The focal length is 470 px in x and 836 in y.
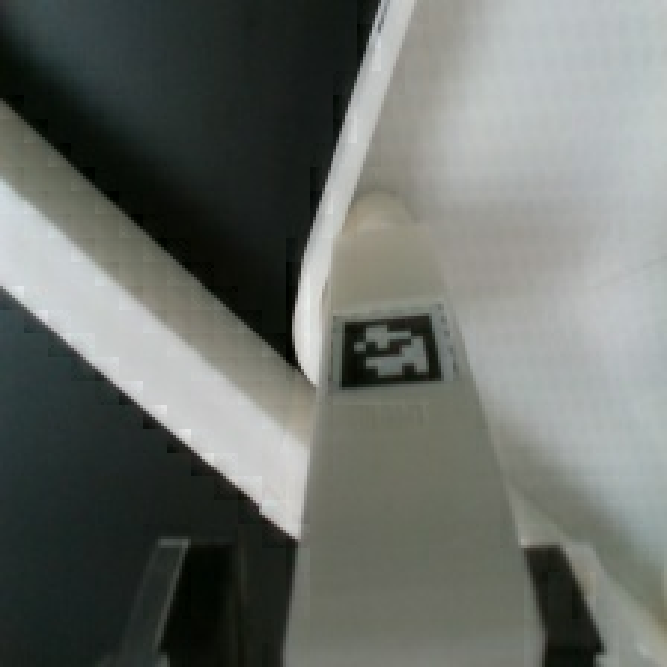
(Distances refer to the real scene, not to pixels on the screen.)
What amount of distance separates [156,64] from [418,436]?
0.431ft

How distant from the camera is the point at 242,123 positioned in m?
0.170

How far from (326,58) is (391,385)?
9.4cm

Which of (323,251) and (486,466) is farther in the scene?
(323,251)

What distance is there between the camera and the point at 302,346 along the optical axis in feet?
0.530

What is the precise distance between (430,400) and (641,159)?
0.408ft

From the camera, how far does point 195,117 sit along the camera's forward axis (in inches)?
6.71

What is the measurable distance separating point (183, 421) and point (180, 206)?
46 mm

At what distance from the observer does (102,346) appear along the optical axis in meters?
0.163

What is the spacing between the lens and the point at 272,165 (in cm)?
17.3

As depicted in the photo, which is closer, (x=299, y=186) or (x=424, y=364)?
(x=424, y=364)

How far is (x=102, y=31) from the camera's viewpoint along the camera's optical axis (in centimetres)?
16.5

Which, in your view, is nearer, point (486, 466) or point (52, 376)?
point (486, 466)

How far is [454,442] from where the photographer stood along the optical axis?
0.265 ft

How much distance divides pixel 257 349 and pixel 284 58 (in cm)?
6.1

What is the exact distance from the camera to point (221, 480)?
0.202 metres

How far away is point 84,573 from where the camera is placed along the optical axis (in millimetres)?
215

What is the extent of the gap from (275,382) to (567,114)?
0.380 feet

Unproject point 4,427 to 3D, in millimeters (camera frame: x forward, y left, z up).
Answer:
(200, 142, -24)

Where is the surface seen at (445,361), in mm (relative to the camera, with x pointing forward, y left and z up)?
(96, -22, -4)

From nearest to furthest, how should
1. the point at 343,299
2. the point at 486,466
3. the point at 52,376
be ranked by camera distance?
the point at 486,466, the point at 343,299, the point at 52,376

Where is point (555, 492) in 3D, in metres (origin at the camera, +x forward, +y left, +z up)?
(0.194, -0.089, -0.038)

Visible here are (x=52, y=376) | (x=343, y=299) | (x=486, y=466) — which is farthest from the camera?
(x=52, y=376)
